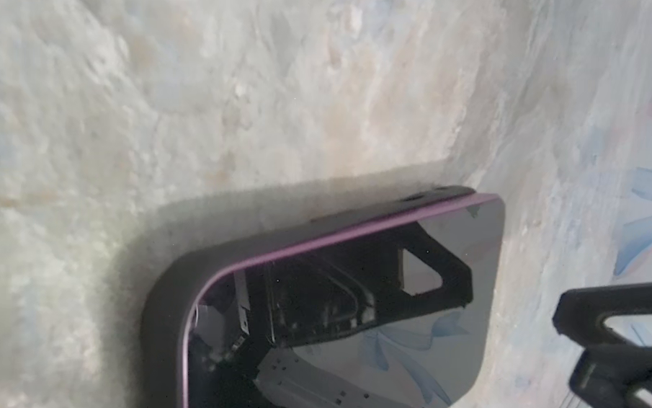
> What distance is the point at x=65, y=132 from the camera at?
2.7 inches.
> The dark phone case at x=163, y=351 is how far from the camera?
3.2 inches.
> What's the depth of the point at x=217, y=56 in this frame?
3.7 inches.
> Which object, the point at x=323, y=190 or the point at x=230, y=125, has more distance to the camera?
The point at x=323, y=190.
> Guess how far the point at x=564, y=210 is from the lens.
13.9 inches.
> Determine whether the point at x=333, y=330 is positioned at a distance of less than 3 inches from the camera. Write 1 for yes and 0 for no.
0
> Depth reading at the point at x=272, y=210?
4.5 inches.
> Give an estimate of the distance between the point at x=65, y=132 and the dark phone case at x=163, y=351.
1.5 inches.
